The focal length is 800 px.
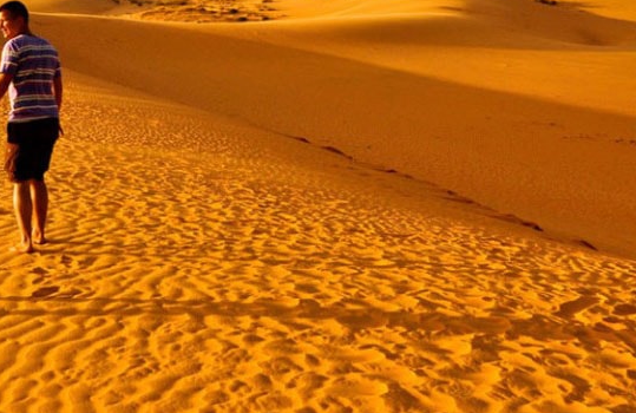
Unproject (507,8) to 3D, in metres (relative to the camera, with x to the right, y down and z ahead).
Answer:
(10.32, -10.90, 45.09)

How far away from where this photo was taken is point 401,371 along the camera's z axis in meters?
4.71

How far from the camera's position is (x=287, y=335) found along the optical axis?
5.11m

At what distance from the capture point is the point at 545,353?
16.8 ft

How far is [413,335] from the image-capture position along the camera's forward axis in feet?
17.2

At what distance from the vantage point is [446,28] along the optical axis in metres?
34.2

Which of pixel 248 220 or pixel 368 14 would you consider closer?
pixel 248 220

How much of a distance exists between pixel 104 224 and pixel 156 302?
2.39 m

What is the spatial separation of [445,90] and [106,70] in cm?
1025

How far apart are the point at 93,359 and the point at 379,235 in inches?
162

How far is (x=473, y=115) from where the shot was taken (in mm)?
20181

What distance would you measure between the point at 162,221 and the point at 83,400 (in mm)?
4027

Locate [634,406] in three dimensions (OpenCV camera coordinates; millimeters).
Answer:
(1618, 1027, 4492)

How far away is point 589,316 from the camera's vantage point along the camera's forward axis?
5946 millimetres

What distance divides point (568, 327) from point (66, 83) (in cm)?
1592

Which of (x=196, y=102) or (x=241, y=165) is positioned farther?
(x=196, y=102)

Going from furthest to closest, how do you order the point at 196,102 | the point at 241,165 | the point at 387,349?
the point at 196,102
the point at 241,165
the point at 387,349

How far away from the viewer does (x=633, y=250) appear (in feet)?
34.7

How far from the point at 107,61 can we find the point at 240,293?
68.5 feet

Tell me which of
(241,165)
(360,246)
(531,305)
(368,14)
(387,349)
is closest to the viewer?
(387,349)

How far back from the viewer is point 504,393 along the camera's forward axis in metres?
4.51

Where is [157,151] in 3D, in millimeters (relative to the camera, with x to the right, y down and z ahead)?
(-2530, -863, 12407)

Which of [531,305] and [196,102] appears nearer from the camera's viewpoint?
[531,305]
